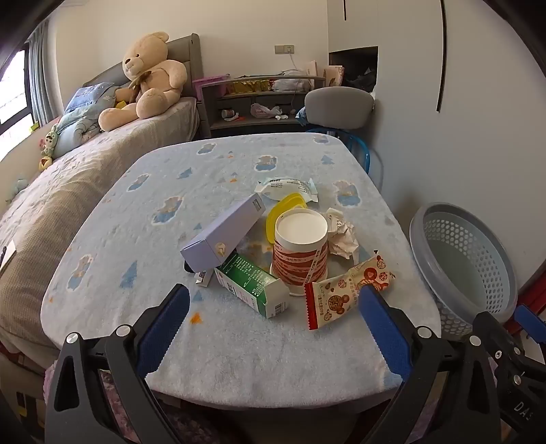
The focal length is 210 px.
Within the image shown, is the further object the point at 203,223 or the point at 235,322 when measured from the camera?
the point at 203,223

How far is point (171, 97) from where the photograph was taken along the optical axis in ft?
3.555

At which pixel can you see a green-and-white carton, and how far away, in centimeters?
(252,285), 20.7 centimeters

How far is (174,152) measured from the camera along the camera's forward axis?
0.591m

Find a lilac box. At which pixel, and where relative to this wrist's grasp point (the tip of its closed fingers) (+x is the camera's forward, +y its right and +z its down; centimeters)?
(221, 235), offset (8.4, -5.4, -3.2)

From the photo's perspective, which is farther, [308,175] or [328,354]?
[308,175]

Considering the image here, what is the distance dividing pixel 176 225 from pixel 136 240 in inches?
3.27

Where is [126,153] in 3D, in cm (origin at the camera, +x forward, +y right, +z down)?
(67.9, -62.3, -33.5)

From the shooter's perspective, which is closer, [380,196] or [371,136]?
[380,196]

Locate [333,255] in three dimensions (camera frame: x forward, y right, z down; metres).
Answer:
(0.278, 0.081, 0.030)

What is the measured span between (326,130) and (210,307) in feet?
3.536

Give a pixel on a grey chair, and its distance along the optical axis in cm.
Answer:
(338, 106), 82.8 cm

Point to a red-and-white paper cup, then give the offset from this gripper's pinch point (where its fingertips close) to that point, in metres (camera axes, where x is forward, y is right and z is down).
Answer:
[300, 256], offset (0.068, 0.025, -0.013)

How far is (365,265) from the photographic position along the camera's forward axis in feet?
0.738

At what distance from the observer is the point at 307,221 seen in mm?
214

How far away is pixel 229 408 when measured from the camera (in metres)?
0.155

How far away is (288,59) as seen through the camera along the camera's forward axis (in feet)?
4.560

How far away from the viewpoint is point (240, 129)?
1.297 m

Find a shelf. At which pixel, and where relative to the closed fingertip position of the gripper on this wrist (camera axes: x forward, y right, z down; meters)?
(252, 99), offset (1.245, -0.166, -1.065)

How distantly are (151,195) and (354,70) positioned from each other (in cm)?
170.0

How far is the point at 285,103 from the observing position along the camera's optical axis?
4.602ft

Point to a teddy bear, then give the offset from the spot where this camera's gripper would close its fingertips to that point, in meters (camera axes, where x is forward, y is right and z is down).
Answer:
[146, 78], offset (0.915, -0.969, -1.209)

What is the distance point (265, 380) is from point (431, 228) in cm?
41.0
